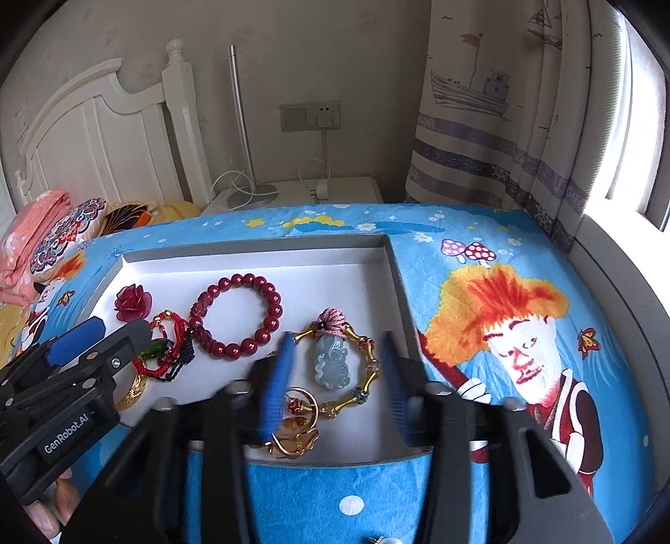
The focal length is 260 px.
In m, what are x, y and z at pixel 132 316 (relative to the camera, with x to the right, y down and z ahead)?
(-0.187, 0.037, 0.180)

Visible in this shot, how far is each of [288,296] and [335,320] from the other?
0.195 feet

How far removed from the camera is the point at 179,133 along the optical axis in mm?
577

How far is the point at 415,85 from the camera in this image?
22.22 inches

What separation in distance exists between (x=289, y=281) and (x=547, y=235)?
1.107ft

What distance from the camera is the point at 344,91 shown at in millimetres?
588

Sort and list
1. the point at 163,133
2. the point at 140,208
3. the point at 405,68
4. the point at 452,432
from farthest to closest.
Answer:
the point at 140,208, the point at 163,133, the point at 405,68, the point at 452,432

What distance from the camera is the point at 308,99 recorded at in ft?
1.980

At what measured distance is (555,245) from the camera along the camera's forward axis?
24.7 centimetres

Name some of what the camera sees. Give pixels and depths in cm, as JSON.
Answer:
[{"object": "pale carved jade pendant", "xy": [332, 363], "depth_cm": 14.6}]

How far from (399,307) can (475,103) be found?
42.5 centimetres

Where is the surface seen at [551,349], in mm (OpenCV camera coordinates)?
(173, 59, 148)

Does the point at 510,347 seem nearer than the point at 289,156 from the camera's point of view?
Yes

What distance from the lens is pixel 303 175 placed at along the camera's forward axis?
29.77 inches

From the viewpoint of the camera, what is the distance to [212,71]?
1.685ft

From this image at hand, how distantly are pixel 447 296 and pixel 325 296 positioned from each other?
0.327 feet

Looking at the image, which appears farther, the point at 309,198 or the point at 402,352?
the point at 309,198

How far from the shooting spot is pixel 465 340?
0.167 m
